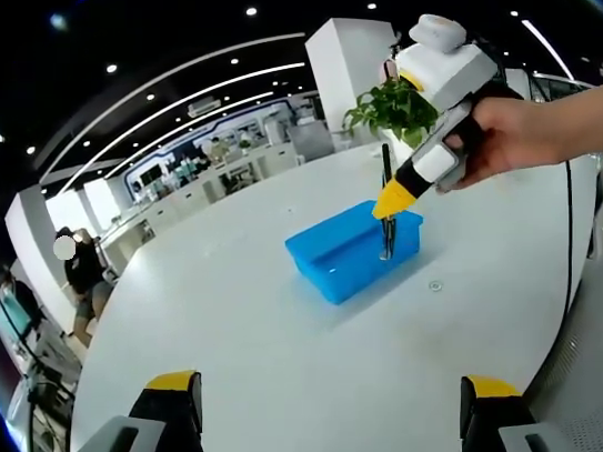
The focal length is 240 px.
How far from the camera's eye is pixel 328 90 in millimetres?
2999

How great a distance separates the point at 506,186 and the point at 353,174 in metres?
0.472

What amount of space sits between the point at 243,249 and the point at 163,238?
612 millimetres

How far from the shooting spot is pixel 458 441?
0.089 metres

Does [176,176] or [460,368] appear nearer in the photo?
[460,368]

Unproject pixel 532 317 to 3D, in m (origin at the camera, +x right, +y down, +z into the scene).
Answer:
(0.247, 0.087, 0.145)

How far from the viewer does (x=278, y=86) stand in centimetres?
460.6

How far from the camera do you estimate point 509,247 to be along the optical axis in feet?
0.816

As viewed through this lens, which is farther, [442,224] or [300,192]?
[300,192]

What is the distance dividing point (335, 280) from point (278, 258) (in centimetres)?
18.4

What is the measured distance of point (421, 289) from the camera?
0.820ft

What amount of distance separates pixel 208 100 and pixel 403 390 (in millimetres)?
5420

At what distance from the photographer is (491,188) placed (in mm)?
419

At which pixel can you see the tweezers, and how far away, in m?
[389,239], 0.235 m

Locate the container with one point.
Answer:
[353, 251]

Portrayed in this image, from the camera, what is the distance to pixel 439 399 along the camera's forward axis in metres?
0.131

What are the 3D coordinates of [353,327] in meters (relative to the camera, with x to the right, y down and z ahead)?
(0.056, 0.111, 0.238)

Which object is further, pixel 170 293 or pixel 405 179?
pixel 170 293

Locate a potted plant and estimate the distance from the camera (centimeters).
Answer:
(391, 108), 62.5 centimeters

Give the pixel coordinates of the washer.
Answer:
(436,287)

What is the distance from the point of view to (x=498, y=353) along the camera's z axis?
137mm
